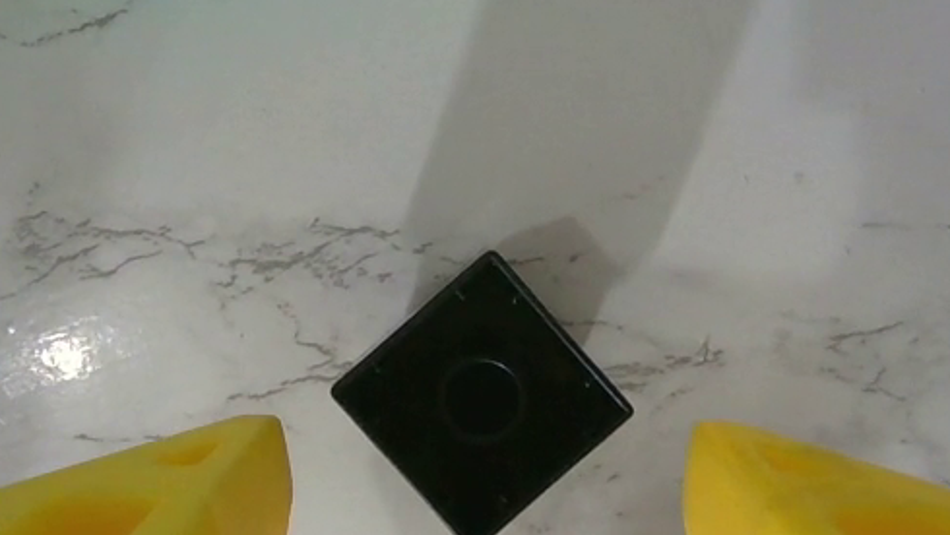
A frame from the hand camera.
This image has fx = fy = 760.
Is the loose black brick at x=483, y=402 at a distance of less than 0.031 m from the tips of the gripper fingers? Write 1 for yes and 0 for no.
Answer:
1
